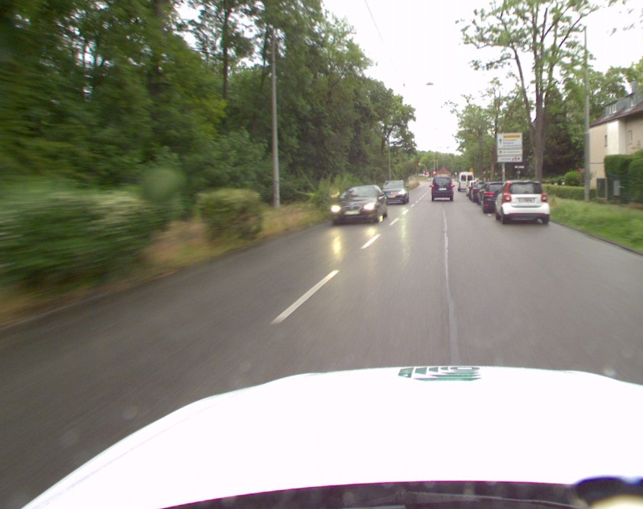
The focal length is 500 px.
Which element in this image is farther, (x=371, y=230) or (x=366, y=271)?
(x=371, y=230)

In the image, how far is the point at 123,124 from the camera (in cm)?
2284

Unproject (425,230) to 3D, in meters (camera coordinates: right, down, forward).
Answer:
(3.17, -0.67, 14.79)

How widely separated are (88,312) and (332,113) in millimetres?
37923

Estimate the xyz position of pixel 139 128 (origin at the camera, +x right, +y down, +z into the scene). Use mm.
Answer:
(-7314, -5253, 22409)

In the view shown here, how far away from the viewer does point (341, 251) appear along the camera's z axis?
36.6ft

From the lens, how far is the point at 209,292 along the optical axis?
8.02 metres

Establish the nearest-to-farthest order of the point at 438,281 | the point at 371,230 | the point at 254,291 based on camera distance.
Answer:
the point at 438,281 → the point at 254,291 → the point at 371,230

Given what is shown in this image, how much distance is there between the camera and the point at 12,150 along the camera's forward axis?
16.1m

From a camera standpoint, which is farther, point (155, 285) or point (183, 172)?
point (183, 172)

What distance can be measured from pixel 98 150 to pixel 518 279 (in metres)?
18.8

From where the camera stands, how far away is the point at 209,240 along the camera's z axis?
502 inches

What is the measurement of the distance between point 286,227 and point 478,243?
778 centimetres

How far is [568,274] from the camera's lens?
7.41 metres

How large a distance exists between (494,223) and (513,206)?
0.97 metres

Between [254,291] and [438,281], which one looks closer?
[438,281]

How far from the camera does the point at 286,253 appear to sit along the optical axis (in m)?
11.6

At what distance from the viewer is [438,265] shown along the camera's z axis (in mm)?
8725

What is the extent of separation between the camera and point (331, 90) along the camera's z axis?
4521 cm

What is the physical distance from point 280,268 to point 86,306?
2.91 metres

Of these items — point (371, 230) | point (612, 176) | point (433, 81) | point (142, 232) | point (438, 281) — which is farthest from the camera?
point (433, 81)

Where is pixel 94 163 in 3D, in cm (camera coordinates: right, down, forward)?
(-850, -361, 2148)

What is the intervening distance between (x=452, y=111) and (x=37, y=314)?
54.2 meters
